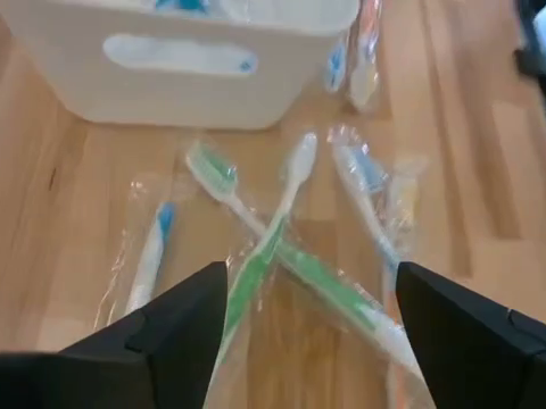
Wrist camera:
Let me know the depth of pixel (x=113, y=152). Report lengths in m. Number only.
0.187
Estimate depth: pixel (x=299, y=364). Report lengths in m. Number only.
0.170
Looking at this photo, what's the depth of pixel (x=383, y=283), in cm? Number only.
19.3
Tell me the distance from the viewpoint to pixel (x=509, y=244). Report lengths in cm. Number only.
22.7
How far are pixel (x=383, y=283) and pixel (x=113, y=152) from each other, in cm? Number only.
15.5
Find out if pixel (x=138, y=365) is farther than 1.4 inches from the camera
Yes
